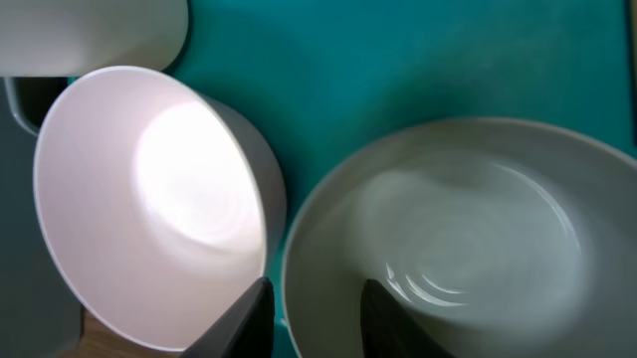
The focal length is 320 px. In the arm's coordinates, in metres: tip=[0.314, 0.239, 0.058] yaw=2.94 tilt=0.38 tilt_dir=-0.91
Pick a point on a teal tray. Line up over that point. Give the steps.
Teal tray: at (339, 71)
Spot straight below the gripper: (342, 248)
Offset right in the picture ≈ -0.009 m
Offset up in the picture ≈ 0.072 m
Picture right, in the arm's axes = (cos(yaw), sin(yaw)) = (cos(2.94), sin(2.94)) = (-0.980, 0.200)
Picture up, in the arm's axes = (-sin(yaw), cos(yaw)) = (-0.200, -0.980)
Move = offset right · picture right + offset up · picture up = -0.009 · (-0.980, 0.200) + 0.072 · (-0.200, -0.980) = (-0.006, -0.072) m
New position = tip + move = (0.314, 0.239) + (-0.006, -0.072) = (0.308, 0.167) m
Length of the move = √((-0.006)² + (-0.072)²) = 0.072 m
Already lined up (within 0.02 m)? 0.072 ≥ 0.02, so no
